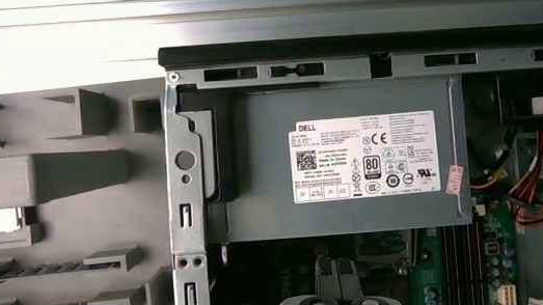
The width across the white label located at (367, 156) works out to 4.1 cm.
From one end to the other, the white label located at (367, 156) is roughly 7.7 cm.
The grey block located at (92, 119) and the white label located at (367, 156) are 24.9 cm apart.
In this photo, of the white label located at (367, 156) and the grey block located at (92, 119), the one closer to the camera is the white label.
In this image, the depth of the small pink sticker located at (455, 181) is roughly 21.6 cm.
